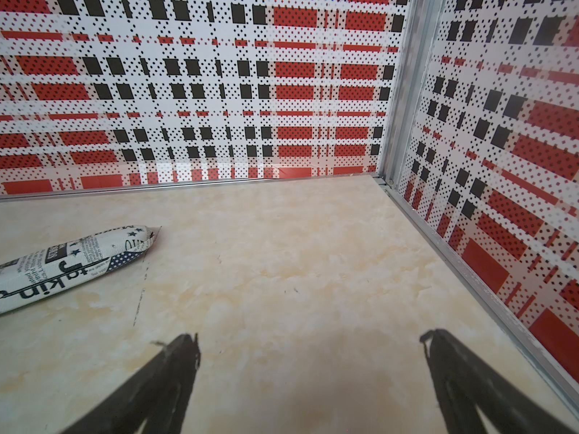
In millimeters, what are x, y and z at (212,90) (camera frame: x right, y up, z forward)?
(-129, 202, 427)

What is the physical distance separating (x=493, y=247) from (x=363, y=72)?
1.109 feet

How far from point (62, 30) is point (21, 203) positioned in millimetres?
254

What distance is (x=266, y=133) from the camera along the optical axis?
477 millimetres

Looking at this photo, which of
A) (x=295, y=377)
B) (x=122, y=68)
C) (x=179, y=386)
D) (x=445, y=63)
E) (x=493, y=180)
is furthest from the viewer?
(x=122, y=68)

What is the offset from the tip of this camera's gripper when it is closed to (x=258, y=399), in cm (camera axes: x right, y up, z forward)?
(-3.2, -8.3, 9.9)

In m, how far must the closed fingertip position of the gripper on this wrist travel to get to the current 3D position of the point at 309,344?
0.144

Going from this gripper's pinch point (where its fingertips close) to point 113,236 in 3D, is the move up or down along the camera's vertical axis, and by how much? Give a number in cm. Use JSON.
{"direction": "up", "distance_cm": 2.9}

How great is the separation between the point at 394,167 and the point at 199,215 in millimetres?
386

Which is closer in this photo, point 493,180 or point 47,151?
point 493,180

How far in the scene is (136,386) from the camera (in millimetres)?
72

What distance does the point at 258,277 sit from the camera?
0.951 feet

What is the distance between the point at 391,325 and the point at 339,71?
15.37 inches

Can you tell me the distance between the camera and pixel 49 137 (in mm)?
440

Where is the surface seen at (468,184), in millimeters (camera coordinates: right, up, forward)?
(264, 45, 336)

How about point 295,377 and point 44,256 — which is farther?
point 44,256

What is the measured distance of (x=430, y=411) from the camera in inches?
7.09

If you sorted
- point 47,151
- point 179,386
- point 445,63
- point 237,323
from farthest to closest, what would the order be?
point 47,151, point 445,63, point 237,323, point 179,386

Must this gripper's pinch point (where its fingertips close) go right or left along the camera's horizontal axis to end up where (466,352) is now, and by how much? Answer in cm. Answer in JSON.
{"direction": "right", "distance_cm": 4.9}

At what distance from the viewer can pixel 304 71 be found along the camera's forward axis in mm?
420

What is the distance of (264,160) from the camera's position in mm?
503

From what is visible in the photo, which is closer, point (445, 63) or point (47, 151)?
point (445, 63)

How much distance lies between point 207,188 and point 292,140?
183 mm

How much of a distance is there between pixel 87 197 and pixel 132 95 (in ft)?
0.576

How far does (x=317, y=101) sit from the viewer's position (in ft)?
1.472

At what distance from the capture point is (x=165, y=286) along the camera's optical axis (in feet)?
0.931

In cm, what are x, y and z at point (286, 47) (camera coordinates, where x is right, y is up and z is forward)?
(-0.3, 26.0, 39.9)
